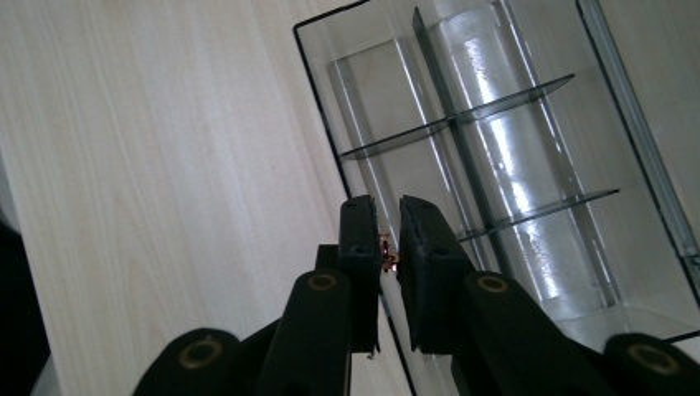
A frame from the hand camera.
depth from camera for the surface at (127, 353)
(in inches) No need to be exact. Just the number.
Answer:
9
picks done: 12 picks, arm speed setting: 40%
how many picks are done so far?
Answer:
12 picks are done so far.
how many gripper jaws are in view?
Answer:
Two jaws.
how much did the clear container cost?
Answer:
Can't tell its price from a photo.
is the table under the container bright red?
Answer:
No, the table is a pale wood-grain color.
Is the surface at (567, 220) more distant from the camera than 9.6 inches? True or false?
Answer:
False
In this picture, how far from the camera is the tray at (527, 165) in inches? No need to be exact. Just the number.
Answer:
8
